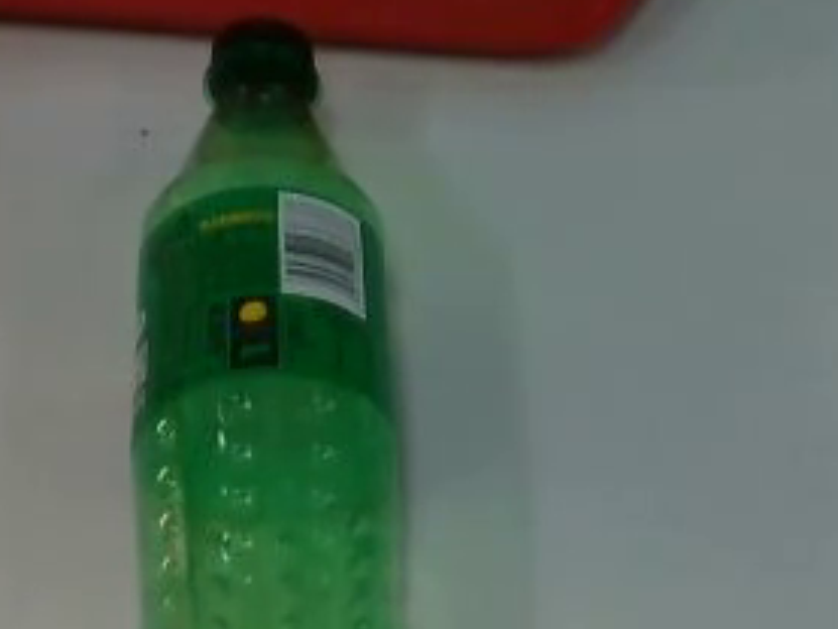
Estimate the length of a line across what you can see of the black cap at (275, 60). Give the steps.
True size ≈ 2.8 cm
Edges: (213, 59), (313, 62)
Size in pixels = √((313 − 213)² + (62 − 59)²) = 100 px
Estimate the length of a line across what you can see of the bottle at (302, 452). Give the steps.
True size ≈ 5.9 cm
Edges: (134, 452), (397, 452)
Size in pixels = 397 − 134 = 263 px
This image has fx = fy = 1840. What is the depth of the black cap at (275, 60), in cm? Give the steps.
Distance from the camera = focal length × true size ÷ size in pixels = 1840 × 2.8 ÷ 100 = 51.5 cm
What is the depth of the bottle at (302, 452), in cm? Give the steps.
Distance from the camera = focal length × true size ÷ size in pixels = 1840 × 5.9 ÷ 263 = 41.3 cm
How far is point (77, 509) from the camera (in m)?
0.470
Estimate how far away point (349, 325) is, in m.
0.443
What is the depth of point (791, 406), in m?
0.487
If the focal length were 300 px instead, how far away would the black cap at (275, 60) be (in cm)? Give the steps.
Distance from the camera = focal length × true size ÷ size in pixels = 300 × 2.8 ÷ 100 = 8.4 cm
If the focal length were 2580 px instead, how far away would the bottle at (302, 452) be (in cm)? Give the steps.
Distance from the camera = focal length × true size ÷ size in pixels = 2580 × 5.9 ÷ 263 = 57.9 cm
